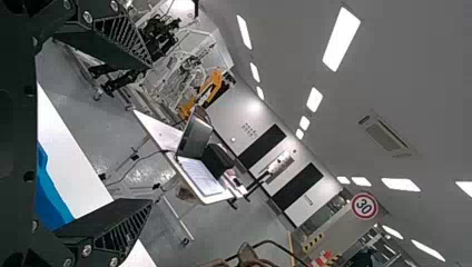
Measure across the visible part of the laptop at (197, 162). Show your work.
Physical span ≈ 38.1 cm
Opposite edges: (189, 117), (204, 194)
Apparent span = sqrt((204 - 189)^2 + (194 - 117)^2) = 78 px
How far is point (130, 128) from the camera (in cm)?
306.1
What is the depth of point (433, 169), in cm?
341.4
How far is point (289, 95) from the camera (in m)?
6.408
